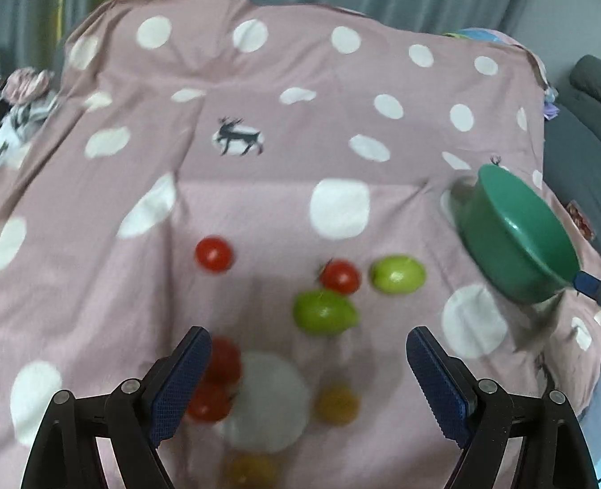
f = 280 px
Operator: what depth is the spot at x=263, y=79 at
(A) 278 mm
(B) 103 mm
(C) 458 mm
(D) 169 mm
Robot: C
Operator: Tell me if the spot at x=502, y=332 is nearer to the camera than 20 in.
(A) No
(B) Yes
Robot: B
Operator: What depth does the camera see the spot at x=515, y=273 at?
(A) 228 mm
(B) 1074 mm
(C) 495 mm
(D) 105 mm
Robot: A
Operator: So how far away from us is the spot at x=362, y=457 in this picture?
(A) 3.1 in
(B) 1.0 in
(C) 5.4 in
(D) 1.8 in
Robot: C
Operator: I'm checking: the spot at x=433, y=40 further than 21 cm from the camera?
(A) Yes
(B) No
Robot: A
